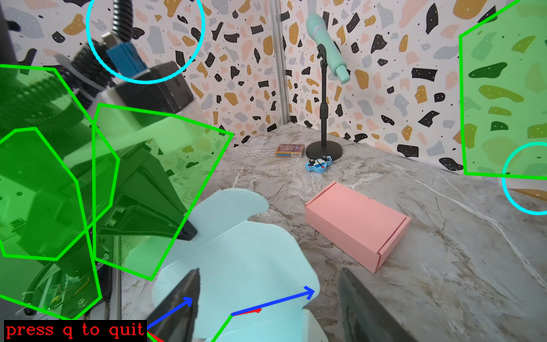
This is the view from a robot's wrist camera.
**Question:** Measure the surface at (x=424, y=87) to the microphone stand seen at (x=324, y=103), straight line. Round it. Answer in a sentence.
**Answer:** The distance of the surface at (x=424, y=87) from the microphone stand seen at (x=324, y=103) is about 0.24 m.

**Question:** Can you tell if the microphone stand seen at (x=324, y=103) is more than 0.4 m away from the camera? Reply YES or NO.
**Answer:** YES.

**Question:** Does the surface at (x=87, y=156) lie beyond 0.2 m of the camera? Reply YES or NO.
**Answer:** NO.

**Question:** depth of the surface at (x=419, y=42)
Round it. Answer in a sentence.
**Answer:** Relative to the camera, the surface at (x=419, y=42) sits at a depth of 0.45 m.

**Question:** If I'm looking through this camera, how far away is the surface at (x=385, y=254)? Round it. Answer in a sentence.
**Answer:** The surface at (x=385, y=254) has a depth from the camera of 0.30 m.

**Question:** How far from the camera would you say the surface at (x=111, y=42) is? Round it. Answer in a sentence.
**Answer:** The surface at (x=111, y=42) appears at a camera distance of 0.11 m.

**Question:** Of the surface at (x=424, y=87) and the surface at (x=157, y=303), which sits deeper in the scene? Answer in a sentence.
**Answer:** Out of the surface at (x=424, y=87) and the surface at (x=157, y=303), the one further from the camera is the surface at (x=424, y=87).

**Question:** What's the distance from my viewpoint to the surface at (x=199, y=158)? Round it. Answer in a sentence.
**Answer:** Seen from the camera, the surface at (x=199, y=158) lies at a depth of 0.78 m.

